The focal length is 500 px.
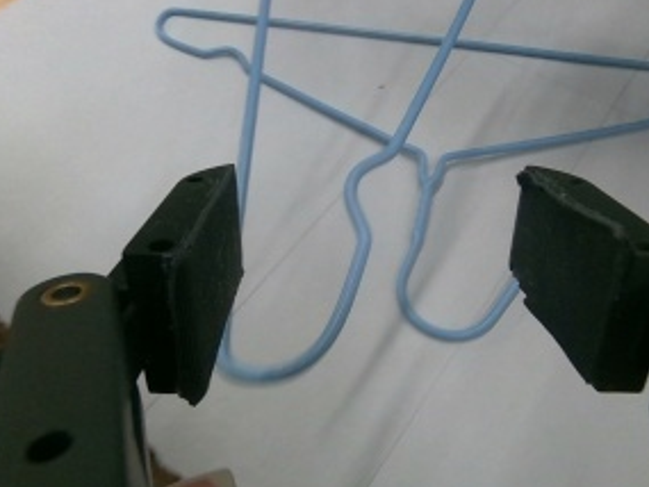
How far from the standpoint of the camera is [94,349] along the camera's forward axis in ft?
0.215

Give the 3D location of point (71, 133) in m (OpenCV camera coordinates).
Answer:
(-0.147, -0.065, 0.295)

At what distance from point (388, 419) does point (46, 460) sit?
0.541 ft

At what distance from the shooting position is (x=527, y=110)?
28.3 cm

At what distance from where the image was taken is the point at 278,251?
0.246m

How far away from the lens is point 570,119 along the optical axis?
0.277 meters

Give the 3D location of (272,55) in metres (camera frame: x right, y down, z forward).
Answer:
(-0.033, -0.121, 0.320)

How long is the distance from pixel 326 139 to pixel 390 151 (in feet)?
0.121

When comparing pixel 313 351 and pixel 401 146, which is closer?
pixel 313 351

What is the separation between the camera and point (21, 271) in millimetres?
248

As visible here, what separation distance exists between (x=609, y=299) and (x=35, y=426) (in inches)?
3.26

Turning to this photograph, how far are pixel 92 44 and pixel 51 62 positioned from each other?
28mm

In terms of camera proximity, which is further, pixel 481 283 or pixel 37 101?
pixel 37 101

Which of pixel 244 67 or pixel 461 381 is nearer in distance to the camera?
pixel 461 381

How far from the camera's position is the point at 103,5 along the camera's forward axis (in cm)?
35.8

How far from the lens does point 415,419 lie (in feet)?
0.658

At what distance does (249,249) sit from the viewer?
9.74 inches

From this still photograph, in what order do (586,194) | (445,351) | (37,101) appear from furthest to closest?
(37,101)
(445,351)
(586,194)

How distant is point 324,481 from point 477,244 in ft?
0.421

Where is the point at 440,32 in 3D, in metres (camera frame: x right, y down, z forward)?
(0.077, -0.139, 0.322)

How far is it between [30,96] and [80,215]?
106 mm

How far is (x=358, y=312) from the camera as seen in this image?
0.742 ft

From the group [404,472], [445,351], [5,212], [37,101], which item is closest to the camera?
[404,472]
